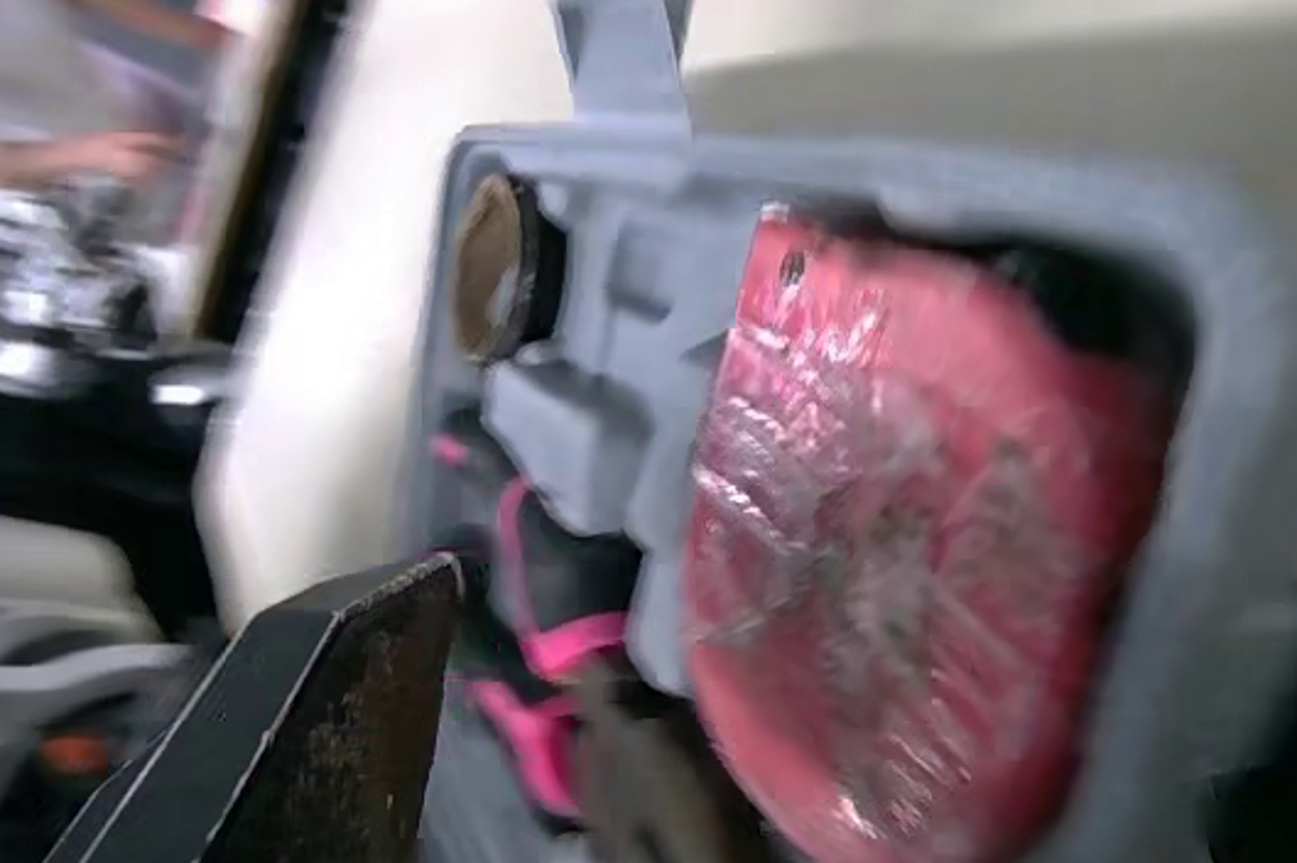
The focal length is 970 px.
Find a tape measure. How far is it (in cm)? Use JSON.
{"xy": [915, 599], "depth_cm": 8.0}
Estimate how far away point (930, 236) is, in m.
0.089
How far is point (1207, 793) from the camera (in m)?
0.077
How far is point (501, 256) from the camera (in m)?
0.176
